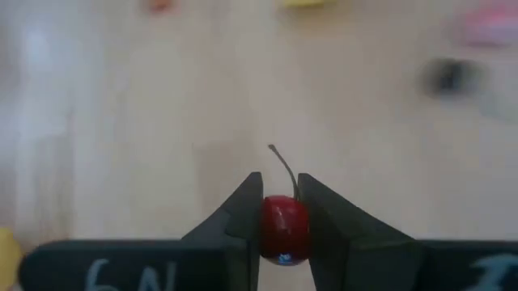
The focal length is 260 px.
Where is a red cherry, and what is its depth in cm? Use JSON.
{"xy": [282, 228], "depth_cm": 8.2}
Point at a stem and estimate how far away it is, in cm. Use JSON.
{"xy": [286, 167], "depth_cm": 17.9}
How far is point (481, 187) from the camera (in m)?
0.160
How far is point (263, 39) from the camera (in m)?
0.213
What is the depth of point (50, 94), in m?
0.223
